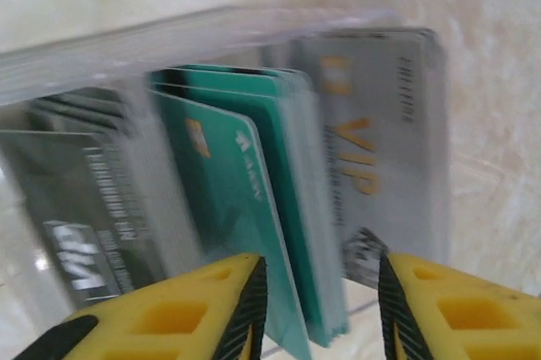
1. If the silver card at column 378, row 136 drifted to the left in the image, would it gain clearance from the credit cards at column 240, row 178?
no
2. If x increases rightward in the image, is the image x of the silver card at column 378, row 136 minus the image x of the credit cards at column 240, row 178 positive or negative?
positive
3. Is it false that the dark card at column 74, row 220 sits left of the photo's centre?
no
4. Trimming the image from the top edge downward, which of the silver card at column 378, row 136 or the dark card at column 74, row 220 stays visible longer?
the dark card
